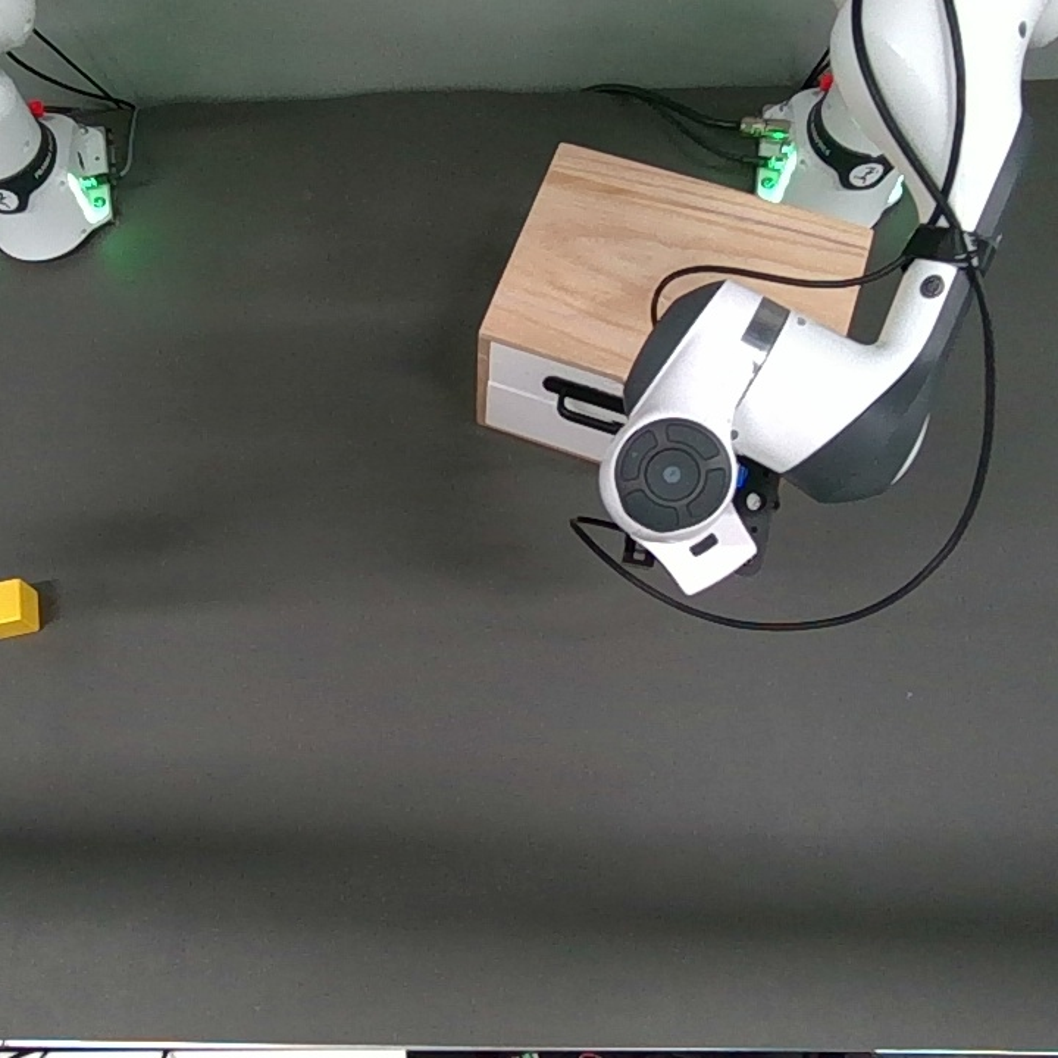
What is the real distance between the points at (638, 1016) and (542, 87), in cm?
115.9
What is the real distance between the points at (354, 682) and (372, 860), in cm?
18.7
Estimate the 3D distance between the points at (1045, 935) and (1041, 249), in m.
0.82
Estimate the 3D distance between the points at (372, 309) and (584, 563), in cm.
41.9
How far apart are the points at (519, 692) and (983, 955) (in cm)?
51.1
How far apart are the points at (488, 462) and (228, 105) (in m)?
0.66
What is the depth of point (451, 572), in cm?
109.6
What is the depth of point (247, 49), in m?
1.28
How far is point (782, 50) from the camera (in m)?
1.29
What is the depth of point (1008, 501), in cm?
109.3
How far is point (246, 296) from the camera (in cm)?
123.8
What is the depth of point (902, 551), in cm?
107.7
